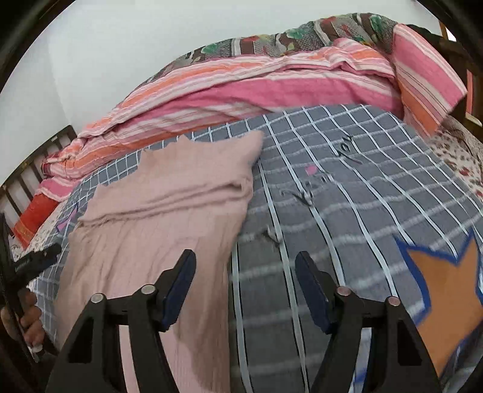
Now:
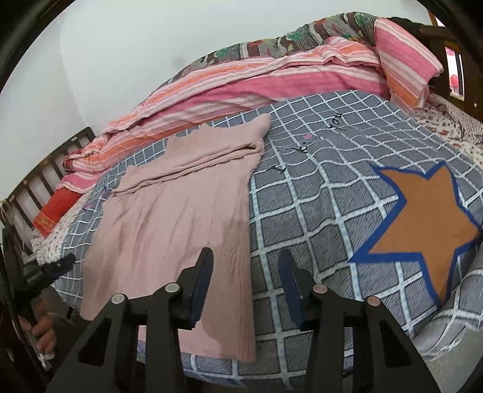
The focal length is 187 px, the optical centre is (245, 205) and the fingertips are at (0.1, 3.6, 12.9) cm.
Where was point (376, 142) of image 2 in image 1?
[399, 190]
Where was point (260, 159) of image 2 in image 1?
[247, 206]
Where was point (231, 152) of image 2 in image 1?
[208, 193]
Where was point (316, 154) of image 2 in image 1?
[328, 218]
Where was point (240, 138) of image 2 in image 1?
[221, 170]
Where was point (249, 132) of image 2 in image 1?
[235, 161]
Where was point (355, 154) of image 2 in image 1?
[377, 216]
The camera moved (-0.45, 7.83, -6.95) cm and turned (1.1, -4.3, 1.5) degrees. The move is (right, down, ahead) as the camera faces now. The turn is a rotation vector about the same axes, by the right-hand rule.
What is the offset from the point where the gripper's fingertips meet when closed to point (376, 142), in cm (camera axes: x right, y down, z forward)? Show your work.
Same point in image 1: (399, 190)
Lens distortion: too large to triangulate
Depth by eye ~ 22.3 cm
Right of the camera ~ 20.3 cm
Down from the camera ~ -9.8 cm
From the fingertips = (right, down, depth) - fingertips = (20.3, -9.8, 22.3) - (0.1, 3.6, 12.9) = (20.2, -13.4, 9.4) cm
If I closed now, would that point be between the fingertips? no
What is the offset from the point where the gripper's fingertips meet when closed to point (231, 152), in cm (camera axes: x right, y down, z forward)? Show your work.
Same point in image 1: (208, 193)
Lens distortion: small
Without the rotation = (208, 193) rotated by (-1.1, 4.3, -1.5) degrees = (222, 198)
Disparity in y = 198 - 152 = 46 px
Pixels from centre = 198 - 205 = -7 px
Depth = (focal length * move down - pixels from centre * move ahead) / disparity = (187 * 7.83 - (-7) * (-6.95)) / 46 = (1464.21 - 48.65) / 46 = 1415.56 / 46 = 30.8 cm
Right of the camera ~ -2.4 cm
Down from the camera ~ -9.0 cm
From the fingertips = (right, down, depth) - fingertips = (-2.4, -9.0, 30.8) - (0.1, 3.6, 12.9) = (-2.5, -12.6, 17.9) cm
If I closed now, would that point be between the fingertips? no
